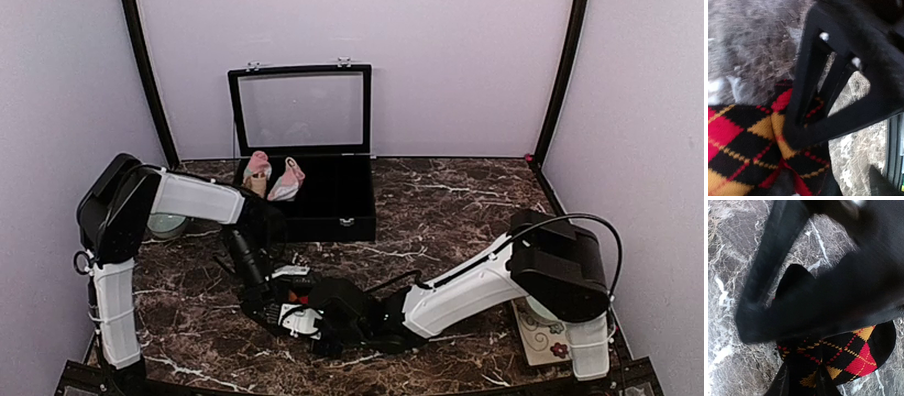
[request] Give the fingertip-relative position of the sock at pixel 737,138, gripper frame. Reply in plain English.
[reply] Roughly 2.2 inches to the left, 1.5 inches up and 0.4 inches back.
